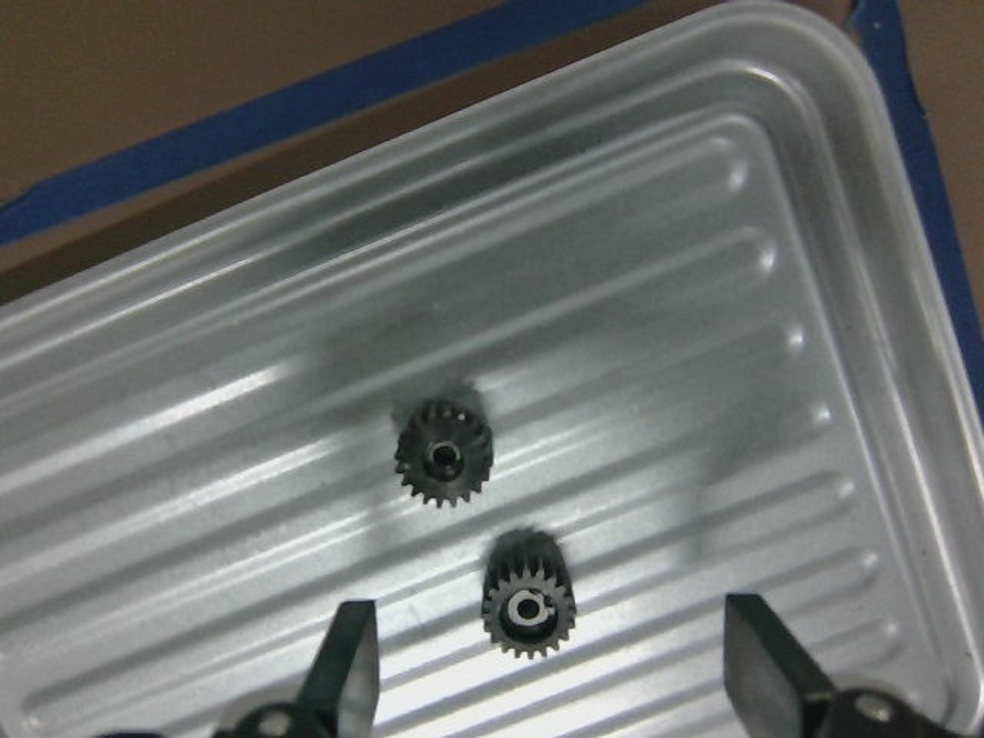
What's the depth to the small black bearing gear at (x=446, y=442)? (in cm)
About 15.4 cm from the camera.
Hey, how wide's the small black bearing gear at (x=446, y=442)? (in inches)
About 0.8 in.
